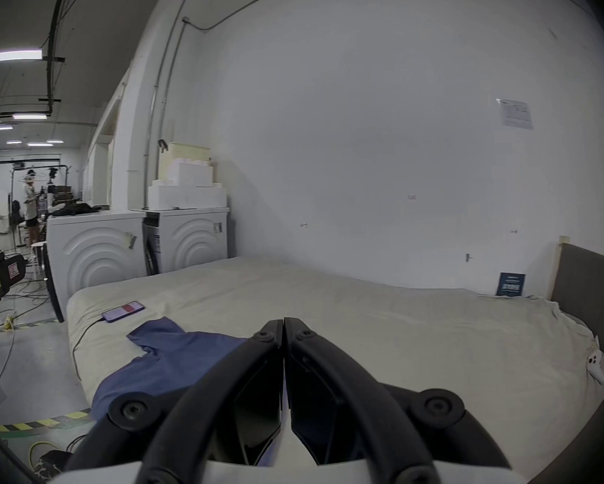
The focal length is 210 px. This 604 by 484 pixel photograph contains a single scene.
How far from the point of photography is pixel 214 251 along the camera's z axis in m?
1.45

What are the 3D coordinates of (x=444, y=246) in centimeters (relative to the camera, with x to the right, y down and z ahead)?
(74.4, 3.5, 96.6)

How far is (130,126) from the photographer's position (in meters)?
1.38

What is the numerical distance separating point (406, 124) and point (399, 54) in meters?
0.48

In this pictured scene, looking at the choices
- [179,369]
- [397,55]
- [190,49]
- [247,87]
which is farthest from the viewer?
[190,49]

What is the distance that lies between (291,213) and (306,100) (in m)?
0.77

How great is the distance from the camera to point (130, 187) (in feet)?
4.86

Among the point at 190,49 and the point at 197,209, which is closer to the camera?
the point at 197,209

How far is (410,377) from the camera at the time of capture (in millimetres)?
417

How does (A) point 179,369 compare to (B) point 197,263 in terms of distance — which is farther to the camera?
(B) point 197,263

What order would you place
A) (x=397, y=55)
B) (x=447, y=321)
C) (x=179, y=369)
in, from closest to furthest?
(x=179, y=369)
(x=447, y=321)
(x=397, y=55)

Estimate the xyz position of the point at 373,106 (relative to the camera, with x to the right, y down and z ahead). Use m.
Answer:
(0.421, -0.763, 1.017)

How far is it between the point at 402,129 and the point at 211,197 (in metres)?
1.32

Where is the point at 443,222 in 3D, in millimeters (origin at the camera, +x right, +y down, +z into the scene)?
(732, -90, 954)

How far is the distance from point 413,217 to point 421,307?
473 millimetres

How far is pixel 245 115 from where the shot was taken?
1.46 meters

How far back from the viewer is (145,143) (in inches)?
59.51

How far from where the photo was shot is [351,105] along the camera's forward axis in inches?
42.29

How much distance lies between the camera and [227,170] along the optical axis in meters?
1.64

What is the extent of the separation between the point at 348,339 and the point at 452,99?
1258 mm

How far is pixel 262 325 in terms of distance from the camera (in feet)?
2.12

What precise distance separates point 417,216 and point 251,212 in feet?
3.74

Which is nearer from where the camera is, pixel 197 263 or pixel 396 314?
pixel 396 314
